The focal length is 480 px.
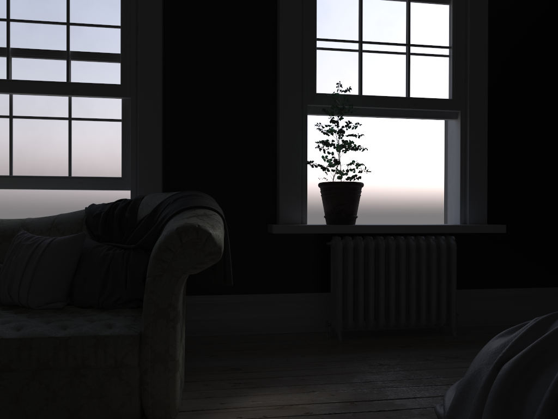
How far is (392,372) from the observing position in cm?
304

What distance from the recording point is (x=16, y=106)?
146 inches

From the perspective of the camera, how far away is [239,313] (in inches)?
158

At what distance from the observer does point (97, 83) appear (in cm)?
373

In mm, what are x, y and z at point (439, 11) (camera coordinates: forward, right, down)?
(4199, 1395, -1801)

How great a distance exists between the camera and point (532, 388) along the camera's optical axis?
1.52 metres

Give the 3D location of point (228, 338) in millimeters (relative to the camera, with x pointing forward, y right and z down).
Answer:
(3864, -403, 953)

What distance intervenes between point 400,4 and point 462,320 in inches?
110

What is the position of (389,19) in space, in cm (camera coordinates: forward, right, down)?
(413, 94, -170)

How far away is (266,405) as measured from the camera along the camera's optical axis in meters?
2.50

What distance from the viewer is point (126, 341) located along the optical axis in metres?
2.27

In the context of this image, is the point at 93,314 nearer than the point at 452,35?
Yes

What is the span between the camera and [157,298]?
228cm

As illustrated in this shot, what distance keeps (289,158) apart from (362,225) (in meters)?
0.80

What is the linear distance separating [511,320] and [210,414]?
3153 millimetres

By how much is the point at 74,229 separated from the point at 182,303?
116cm

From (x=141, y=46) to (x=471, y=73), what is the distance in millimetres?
2775

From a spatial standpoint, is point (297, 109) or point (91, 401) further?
point (297, 109)

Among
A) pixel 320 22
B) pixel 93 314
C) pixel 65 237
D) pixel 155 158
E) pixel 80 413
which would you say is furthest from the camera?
pixel 320 22

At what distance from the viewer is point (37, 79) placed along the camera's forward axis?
145 inches

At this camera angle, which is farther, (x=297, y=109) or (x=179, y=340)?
(x=297, y=109)

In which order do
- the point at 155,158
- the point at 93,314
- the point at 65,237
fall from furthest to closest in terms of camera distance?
the point at 155,158, the point at 65,237, the point at 93,314

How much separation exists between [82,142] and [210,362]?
1.98 m
